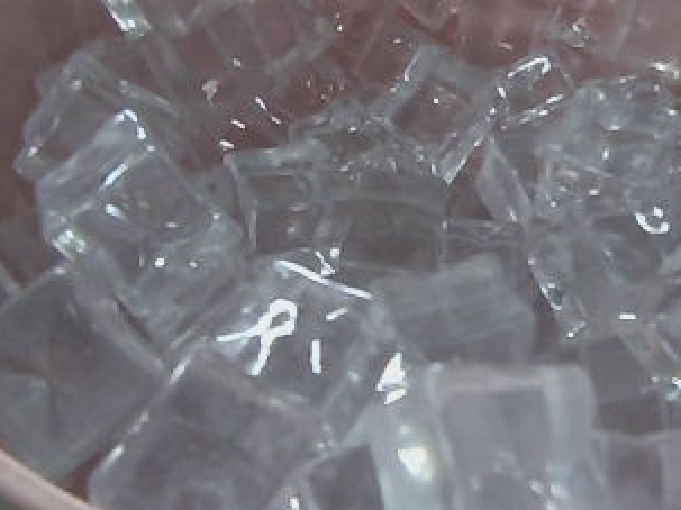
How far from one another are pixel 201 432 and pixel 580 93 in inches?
4.61

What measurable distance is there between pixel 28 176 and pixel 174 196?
0.03m

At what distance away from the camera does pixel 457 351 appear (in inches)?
6.56

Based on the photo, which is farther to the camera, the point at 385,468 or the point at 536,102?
the point at 536,102

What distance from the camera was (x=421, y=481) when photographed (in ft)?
0.43

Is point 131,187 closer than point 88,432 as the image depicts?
No

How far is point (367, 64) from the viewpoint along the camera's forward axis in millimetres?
245

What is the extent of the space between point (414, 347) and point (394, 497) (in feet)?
0.12

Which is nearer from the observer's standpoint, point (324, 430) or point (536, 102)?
point (324, 430)

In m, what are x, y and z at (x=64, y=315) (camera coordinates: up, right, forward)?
(-0.009, -0.040, 0.160)

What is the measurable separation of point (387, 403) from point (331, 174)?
0.08 meters

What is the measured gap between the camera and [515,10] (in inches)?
9.79

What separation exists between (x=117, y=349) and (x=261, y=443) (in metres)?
0.03

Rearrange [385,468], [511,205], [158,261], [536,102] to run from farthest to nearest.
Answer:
1. [536,102]
2. [511,205]
3. [158,261]
4. [385,468]

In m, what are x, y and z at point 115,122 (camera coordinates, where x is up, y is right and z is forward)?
(0.023, -0.038, 0.186)

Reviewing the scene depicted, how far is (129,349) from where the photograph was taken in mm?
160

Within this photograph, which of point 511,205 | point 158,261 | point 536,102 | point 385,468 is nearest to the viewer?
point 385,468

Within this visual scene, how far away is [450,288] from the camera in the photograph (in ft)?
0.57

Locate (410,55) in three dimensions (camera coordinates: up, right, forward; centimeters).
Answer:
(4.7, 1.6, 24.5)

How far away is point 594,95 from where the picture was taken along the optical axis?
216 mm

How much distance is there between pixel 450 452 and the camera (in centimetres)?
13.2

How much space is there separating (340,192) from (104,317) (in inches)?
2.51

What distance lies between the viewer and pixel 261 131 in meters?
0.23
